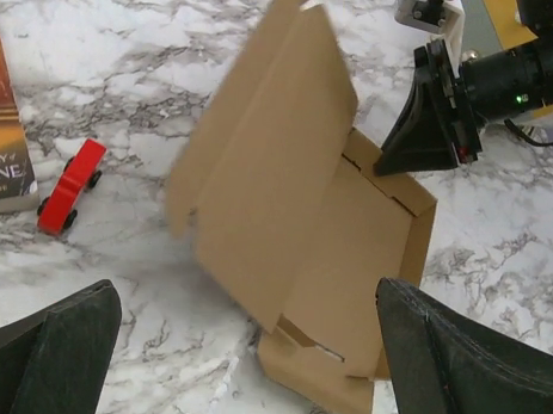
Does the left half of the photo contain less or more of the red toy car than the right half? more
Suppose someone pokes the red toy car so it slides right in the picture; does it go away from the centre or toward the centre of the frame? toward the centre
